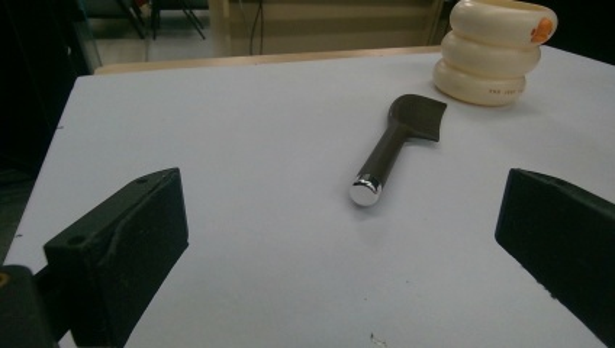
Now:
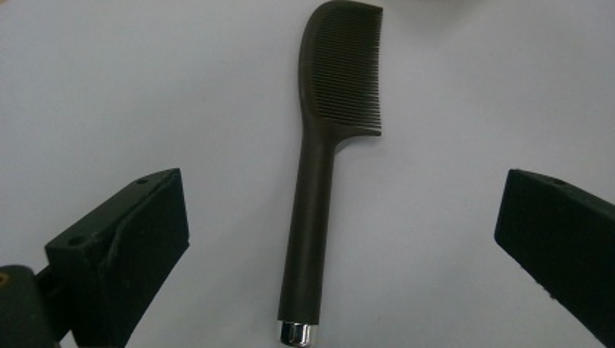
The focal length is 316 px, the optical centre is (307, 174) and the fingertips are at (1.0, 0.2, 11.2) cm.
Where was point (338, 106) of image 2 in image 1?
[412, 123]
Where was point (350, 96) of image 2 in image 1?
[421, 121]
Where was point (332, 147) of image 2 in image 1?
[404, 138]
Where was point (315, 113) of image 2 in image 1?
[397, 120]
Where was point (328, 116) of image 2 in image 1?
[405, 123]
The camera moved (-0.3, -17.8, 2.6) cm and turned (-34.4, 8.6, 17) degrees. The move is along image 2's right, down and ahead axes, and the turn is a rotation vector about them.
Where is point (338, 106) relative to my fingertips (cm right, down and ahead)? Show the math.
Same point in image 1: (412, 123)
Lens distortion: small
With the camera's turn undone = (412, 123) rotated by (34.4, -8.6, -17) degrees = (330, -152)
Parallax in y = -152 - 106 = -258 px
Pixels from centre = -152 - 174 = -326 px
Depth = (focal length * move down - pixels from centre * move ahead) / parallax = (316 * (-17.8) - (-326) * 2.6) / (-258) = (-5624.8 - (-847.6)) / (-258) = -4777.2 / (-258) = 18.5 cm
Right of the camera = (x - centre x) * depth / focal length = (338 - 307) * 18.5 / 316 = 1.8 cm
Down from the camera = (y - centre y) * depth / focal length = (106 - 174) * 18.5 / 316 = -4.0 cm
Offset = (right, down, depth) - fingertips = (1.8, -4.0, 18.5) - (1.0, 0.2, 11.2) = (0.8, -4.2, 7.3) cm
If I closed now, would that point be between the fingertips? no
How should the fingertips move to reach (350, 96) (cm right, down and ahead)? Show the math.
Same point in image 1: (421, 121)
Lens distortion: small
With the camera's turn undone = (421, 121) rotated by (34.4, -8.6, -17) degrees = (341, -159)
Parallax in y = -159 - 96 = -255 px
Pixels from centre = -159 - 174 = -333 px
Depth = (focal length * move down - pixels from centre * move ahead) / parallax = (316 * (-17.8) - (-333) * 2.6) / (-255) = (-5624.8 - (-865.8)) / (-255) = -4759 / (-255) = 18.7 cm
Right of the camera = (x - centre x) * depth / focal length = (350 - 307) * 18.7 / 316 = 2.5 cm
Down from the camera = (y - centre y) * depth / focal length = (96 - 174) * 18.7 / 316 = -4.6 cm
Offset = (right, down, depth) - fingertips = (2.5, -4.6, 18.7) - (1.0, 0.2, 11.2) = (1.5, -4.8, 7.5) cm
If I closed now, would that point be between the fingertips? no
